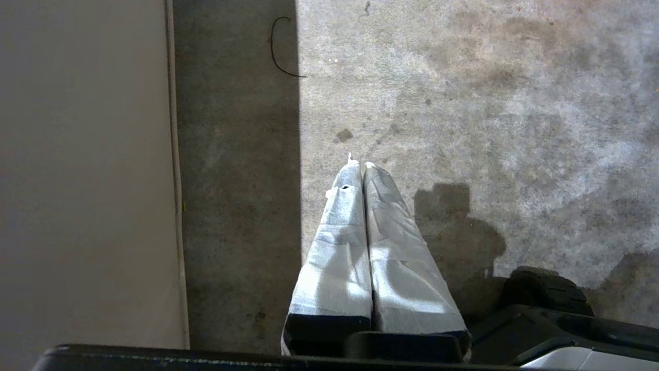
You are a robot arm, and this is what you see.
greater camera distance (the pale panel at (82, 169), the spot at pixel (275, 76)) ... spot at pixel (275, 76)
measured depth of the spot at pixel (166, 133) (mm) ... 343
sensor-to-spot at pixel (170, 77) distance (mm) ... 352
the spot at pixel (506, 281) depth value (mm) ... 555
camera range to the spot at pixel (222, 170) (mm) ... 529
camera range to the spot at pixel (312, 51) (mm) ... 506
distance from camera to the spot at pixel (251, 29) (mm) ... 501
